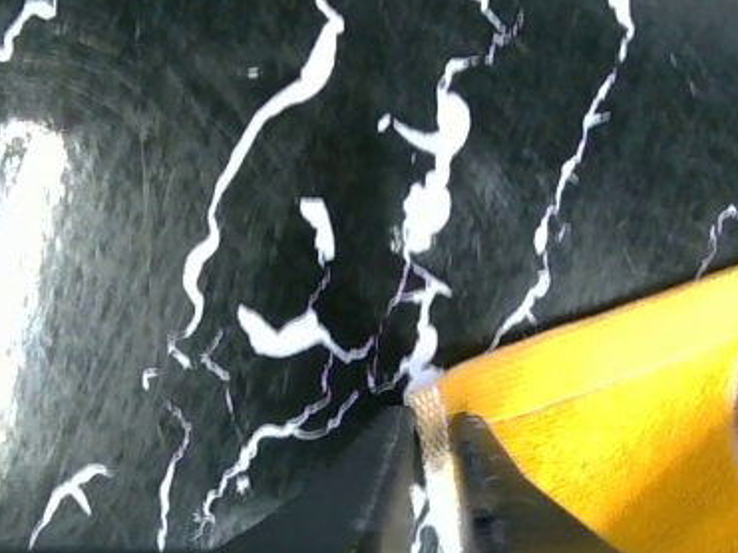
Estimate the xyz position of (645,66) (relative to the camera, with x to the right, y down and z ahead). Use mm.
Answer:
(52, -39, 144)

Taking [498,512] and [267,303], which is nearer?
[498,512]

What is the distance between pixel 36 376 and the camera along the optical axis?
0.462ft

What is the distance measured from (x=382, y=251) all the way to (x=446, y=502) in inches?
2.34

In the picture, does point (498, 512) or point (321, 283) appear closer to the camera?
point (498, 512)

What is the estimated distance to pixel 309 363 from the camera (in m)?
0.146

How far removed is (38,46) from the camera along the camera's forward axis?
13.1 cm

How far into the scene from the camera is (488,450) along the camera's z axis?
0.117m

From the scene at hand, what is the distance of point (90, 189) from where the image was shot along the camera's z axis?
136 millimetres

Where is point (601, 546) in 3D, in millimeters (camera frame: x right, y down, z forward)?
(24, 28, 76)

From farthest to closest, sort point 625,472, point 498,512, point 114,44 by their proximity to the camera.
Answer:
point 625,472 → point 114,44 → point 498,512

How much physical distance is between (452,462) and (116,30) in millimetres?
87

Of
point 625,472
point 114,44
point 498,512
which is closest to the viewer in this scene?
point 498,512

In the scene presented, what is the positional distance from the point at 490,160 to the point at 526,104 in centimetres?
1.2

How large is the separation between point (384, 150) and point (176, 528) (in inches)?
3.21

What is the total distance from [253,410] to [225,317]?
19 mm

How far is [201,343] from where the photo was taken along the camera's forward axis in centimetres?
14.3

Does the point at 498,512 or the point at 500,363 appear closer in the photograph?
the point at 498,512

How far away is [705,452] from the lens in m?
0.157

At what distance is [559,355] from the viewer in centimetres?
15.0

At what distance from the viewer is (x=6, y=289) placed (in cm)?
13.7

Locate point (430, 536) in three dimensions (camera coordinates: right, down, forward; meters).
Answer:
(0.008, 0.032, 0.093)

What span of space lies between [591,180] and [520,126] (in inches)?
0.69
